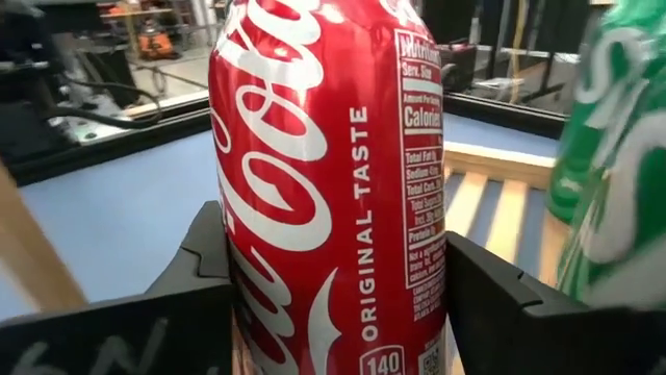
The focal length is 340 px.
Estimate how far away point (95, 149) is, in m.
0.310
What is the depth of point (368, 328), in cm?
7.7
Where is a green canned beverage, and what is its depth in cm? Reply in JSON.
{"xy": [595, 95], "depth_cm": 14.4}
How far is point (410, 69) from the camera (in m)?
0.075
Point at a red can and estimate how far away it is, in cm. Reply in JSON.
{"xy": [327, 88], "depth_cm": 6.7}
